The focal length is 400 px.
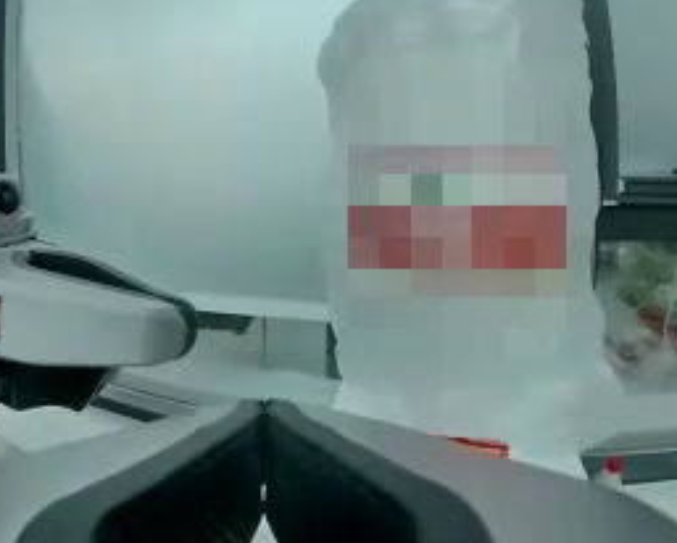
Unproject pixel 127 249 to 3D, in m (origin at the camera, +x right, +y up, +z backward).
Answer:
(-0.636, 0.055, -1.101)

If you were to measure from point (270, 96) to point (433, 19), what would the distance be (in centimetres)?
70.3

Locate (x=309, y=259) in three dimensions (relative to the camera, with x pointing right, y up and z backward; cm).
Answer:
(-7.2, 2.9, -100.4)

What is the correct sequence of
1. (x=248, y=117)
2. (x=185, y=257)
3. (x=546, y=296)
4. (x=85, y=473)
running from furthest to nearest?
1. (x=185, y=257)
2. (x=248, y=117)
3. (x=546, y=296)
4. (x=85, y=473)

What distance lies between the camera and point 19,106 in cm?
104.8

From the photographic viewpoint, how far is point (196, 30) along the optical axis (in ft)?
2.88

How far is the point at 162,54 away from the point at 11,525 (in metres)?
1.16

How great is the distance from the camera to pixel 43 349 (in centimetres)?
12.9

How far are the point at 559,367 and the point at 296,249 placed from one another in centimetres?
74.5

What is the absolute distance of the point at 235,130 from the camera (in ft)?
3.08

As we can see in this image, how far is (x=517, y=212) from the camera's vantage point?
0.30 m

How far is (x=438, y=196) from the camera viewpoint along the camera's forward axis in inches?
12.31

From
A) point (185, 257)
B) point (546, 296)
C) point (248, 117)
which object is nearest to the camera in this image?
point (546, 296)

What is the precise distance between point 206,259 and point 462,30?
0.92 m

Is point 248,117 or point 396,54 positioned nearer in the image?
point 396,54

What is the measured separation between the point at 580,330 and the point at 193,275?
96.4cm

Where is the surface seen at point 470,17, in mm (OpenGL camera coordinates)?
(110, 192, -271)

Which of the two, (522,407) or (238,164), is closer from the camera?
(522,407)

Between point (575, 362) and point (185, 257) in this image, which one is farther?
point (185, 257)

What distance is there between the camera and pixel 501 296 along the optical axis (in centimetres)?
31.8

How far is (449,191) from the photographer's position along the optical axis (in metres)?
0.31

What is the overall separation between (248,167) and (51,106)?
767mm

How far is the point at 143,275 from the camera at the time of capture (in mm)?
1113
